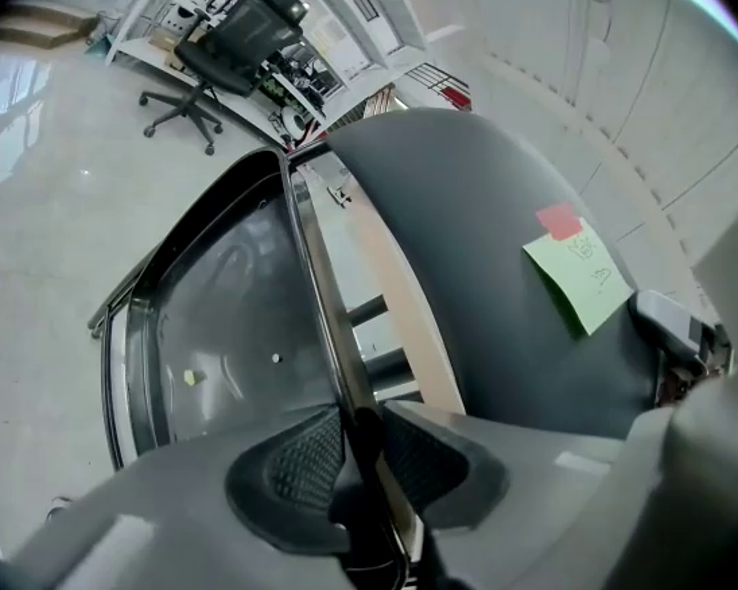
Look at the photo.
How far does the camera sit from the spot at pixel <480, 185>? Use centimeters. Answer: About 15.2 cm.
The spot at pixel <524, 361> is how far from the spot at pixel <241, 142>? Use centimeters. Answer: roughly 218.0 cm
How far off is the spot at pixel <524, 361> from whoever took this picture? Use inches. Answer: Roughly 4.5 in from the viewpoint.
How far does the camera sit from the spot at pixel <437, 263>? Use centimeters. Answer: Depth: 15.3 cm.
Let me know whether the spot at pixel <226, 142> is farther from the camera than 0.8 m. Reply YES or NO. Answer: YES.
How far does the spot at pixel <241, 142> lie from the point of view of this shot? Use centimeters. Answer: The camera is 134.2 cm from the spot at pixel <241, 142>.
